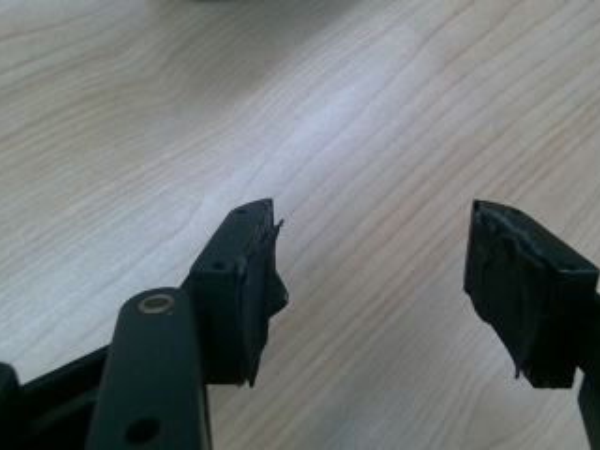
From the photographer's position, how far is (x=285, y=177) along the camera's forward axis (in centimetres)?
15.2

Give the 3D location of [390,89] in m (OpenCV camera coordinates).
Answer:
(0.038, -0.056, 0.165)

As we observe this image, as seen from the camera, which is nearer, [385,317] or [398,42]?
[385,317]

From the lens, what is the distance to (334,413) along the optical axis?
0.450ft

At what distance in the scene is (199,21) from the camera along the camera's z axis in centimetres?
16.0

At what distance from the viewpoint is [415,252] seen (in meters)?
0.152

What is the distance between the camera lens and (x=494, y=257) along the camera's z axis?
8.8 cm

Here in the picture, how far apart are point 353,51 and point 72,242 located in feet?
0.415

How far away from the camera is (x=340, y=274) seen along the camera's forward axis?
14.7 cm

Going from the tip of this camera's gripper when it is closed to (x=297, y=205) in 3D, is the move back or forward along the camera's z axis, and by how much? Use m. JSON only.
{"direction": "forward", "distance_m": 0.040}

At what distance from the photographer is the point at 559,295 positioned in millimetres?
68

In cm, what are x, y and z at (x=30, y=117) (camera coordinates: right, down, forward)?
(-9.1, -3.7, 14.5)

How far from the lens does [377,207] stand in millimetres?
154

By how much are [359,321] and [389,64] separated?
105 millimetres

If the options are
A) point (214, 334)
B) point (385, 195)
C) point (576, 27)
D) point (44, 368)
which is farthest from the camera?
point (576, 27)

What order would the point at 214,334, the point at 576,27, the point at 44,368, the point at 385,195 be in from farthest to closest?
the point at 576,27 → the point at 385,195 → the point at 44,368 → the point at 214,334

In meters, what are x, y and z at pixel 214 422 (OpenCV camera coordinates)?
(-0.027, 0.064, 0.133)

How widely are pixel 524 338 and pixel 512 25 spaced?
16.4cm

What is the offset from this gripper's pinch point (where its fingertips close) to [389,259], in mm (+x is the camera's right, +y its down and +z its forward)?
(15, 11, 40)

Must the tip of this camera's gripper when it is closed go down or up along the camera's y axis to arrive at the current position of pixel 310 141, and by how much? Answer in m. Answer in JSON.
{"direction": "up", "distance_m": 0.034}

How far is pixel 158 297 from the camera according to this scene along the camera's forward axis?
0.241 feet

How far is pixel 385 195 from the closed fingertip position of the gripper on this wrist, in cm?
4.9

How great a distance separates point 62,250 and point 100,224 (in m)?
0.014

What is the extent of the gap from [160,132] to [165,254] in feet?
0.144

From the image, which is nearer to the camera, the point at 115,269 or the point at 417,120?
the point at 115,269

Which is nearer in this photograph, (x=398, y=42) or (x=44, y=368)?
(x=44, y=368)

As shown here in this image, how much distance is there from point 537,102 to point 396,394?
0.139 metres
